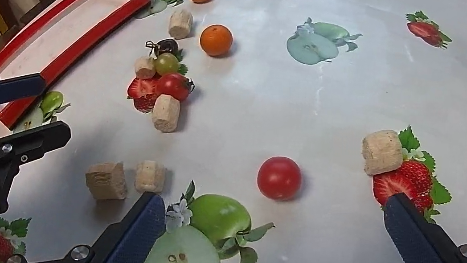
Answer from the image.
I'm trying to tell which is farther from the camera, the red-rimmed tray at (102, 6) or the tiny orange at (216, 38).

The red-rimmed tray

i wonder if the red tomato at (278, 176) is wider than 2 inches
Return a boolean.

False

